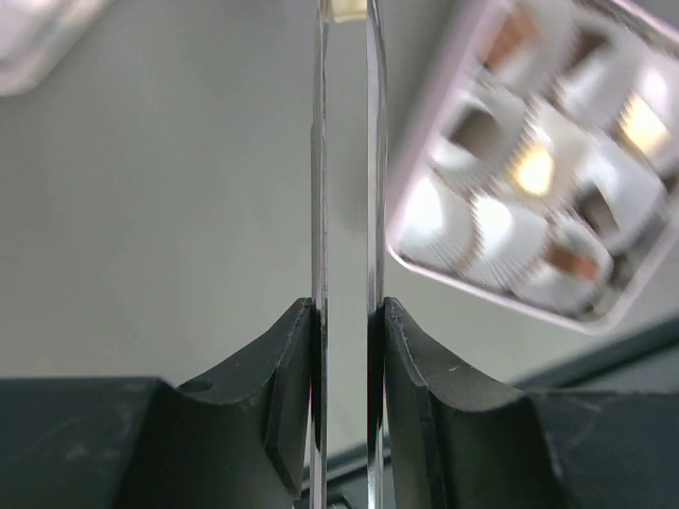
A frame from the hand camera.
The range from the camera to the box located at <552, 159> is 282 mm.
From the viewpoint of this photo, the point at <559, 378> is 385 mm away.
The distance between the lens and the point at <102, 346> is 319 mm.
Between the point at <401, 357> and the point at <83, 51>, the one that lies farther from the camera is the point at <83, 51>.
